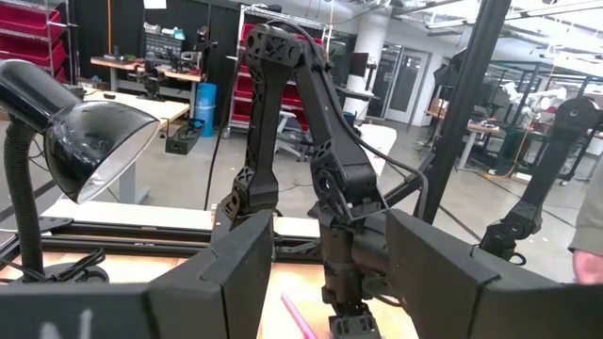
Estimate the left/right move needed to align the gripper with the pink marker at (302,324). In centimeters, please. 1.3 centimeters to the left.
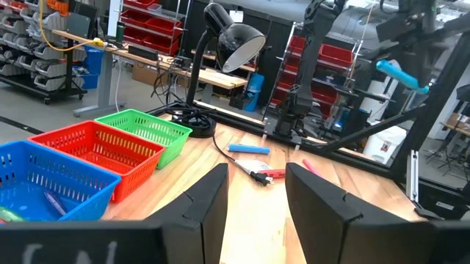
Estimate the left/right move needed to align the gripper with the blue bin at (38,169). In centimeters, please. 27.8 centimeters to the left.
